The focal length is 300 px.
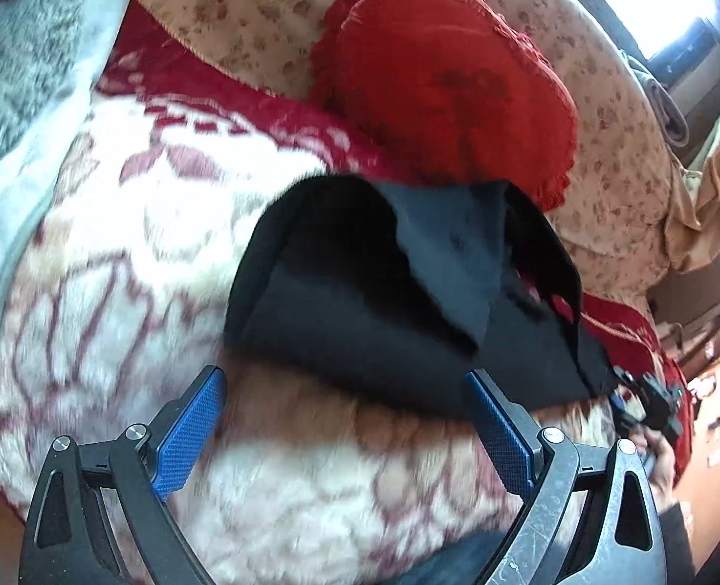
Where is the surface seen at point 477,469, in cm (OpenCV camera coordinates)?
(7.8, 11.5, 16.1)

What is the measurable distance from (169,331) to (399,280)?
0.397ft

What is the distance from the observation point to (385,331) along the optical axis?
14.5 centimetres

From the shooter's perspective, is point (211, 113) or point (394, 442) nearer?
point (394, 442)

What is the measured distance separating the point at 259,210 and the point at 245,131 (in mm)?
99

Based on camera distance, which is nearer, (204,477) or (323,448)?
(204,477)

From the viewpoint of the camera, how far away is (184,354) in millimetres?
114

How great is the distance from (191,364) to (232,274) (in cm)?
5.1

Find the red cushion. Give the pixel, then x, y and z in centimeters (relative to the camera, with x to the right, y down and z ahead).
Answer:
[445,85], at (10.2, -23.8, 27.9)

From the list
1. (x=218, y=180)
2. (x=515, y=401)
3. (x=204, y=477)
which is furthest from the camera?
(x=515, y=401)

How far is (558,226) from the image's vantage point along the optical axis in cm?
49.3

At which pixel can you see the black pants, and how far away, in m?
(396,314), 0.156 m

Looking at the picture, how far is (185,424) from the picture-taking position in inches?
2.89

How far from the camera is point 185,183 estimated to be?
15.5cm

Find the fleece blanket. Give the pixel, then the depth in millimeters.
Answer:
[127, 265], 116 millimeters

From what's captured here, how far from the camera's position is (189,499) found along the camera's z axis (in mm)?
90

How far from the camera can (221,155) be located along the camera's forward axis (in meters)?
0.181

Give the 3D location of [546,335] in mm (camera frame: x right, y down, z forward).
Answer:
(198, 45, 273)

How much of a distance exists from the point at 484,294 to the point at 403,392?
0.357 ft

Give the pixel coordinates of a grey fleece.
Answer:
[15, 71]

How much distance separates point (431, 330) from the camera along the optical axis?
16.7cm
